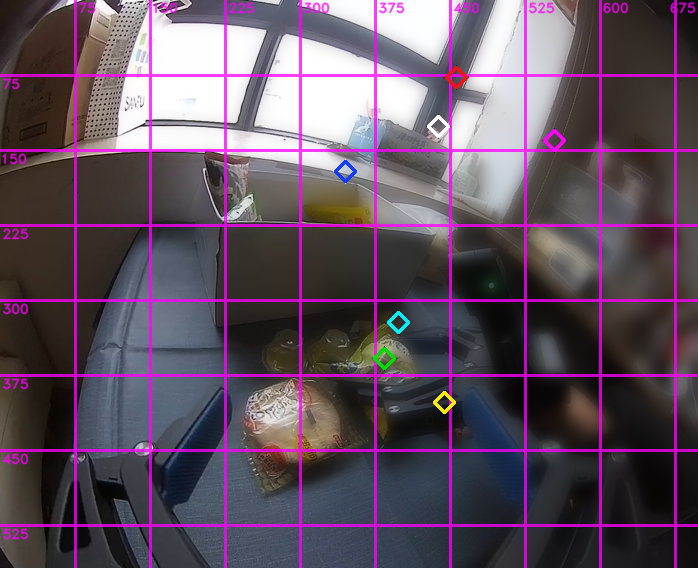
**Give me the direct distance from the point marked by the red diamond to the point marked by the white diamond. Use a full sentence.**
Measured point to point, the point marked by the red diamond and the point marked by the white diamond are 10.5 inches apart.

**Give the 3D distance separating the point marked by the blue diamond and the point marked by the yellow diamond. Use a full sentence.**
distance from the point marked by the blue diamond to the point marked by the yellow diamond is roughly 20.5 inches

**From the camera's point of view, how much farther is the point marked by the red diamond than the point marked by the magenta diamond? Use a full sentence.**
The additional distance from the camera to the point marked by the red diamond, beyond the point marked by the magenta diamond, is 11.5 inches.

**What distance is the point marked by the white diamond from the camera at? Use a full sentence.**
The depth of the point marked by the white diamond is 41.5 inches.

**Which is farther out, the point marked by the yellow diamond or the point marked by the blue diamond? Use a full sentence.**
Of the point marked by the yellow diamond and the point marked by the blue diamond, the more remote from the camera is the point marked by the blue diamond.

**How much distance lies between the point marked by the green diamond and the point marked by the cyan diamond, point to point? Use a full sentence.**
Going straight from the point marked by the green diamond to the point marked by the cyan diamond covers 6.3 inches.

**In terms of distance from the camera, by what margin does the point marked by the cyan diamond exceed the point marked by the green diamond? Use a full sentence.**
The front-to-back separation from the point marked by the green diamond back to the point marked by the cyan diamond is 6.1 inches.

